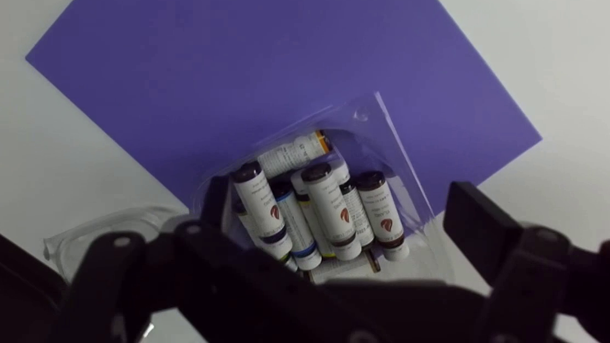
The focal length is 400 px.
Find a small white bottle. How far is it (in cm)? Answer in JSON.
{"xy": [318, 175], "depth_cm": 28.6}
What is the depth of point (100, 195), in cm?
34.8
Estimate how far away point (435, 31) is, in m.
0.297
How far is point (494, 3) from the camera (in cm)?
29.0
